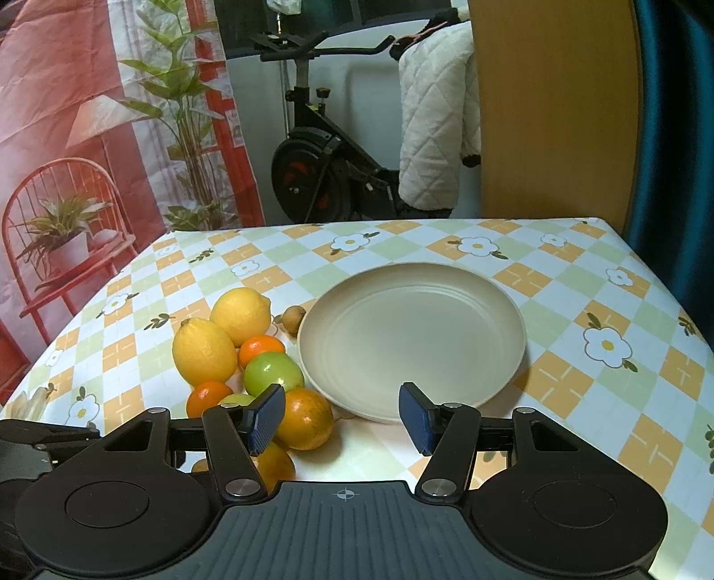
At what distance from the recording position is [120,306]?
45.0 centimetres

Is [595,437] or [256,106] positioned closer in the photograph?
[595,437]

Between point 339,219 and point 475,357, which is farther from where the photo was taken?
point 339,219

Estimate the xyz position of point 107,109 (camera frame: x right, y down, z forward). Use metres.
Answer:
(-0.709, -0.609, 0.661)

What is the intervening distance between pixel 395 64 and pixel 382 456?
139.8 cm

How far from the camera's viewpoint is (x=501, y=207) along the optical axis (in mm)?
608

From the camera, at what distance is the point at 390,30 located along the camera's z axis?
946 mm

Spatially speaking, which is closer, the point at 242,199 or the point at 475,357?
the point at 475,357

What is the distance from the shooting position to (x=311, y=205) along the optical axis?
1.392 meters

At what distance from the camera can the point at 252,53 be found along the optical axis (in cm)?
120.4

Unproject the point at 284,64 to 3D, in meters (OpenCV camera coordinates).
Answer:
(-0.311, -1.266, 1.329)

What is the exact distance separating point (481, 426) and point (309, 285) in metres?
0.334

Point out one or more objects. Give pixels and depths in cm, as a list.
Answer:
- wooden panel [554,111]: 41.5 cm
- table [580,285]: 32.0 cm
- white quilted cloth [437,133]: 69.5 cm
- orange [306,417]: 21.3 cm
- exercise bike [321,179]: 126.7 cm

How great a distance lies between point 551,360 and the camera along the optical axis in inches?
9.90

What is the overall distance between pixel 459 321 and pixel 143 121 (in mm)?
1065

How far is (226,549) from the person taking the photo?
0.127ft

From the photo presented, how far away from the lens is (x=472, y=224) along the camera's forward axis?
1.564 feet

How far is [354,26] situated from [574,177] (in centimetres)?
130.3
